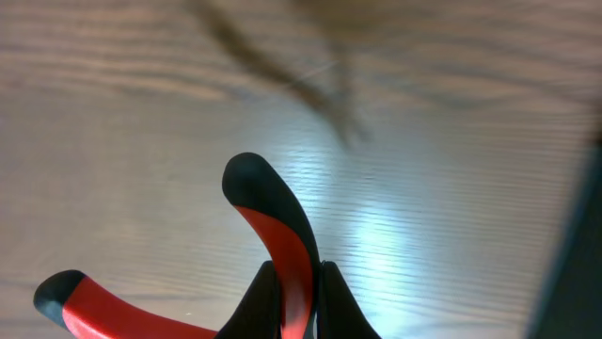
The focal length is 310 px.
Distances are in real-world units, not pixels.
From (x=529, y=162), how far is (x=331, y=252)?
153 mm

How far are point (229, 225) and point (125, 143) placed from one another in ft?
0.326

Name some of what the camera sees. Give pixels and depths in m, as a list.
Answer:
- red-and-black tool handle (277,226): 0.079 m

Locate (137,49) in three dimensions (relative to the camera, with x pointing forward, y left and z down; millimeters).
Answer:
(198, 109, -79)

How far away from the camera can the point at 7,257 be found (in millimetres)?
289

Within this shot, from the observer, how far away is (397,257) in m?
0.241

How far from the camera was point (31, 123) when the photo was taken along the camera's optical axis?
9.00 inches

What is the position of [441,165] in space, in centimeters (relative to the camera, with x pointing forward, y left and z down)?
(20.7, -9.4, -0.3)

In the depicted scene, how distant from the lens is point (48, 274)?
0.960 ft

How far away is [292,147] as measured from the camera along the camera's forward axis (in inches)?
8.42

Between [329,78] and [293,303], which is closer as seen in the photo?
[293,303]

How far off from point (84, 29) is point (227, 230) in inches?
6.70

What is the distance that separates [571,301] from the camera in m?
0.241

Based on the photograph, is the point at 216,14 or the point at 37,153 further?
the point at 37,153

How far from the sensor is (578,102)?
0.600 feet

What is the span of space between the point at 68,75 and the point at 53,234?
0.492 feet

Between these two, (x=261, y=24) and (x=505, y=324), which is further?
(x=505, y=324)

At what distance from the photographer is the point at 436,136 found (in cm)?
20.0
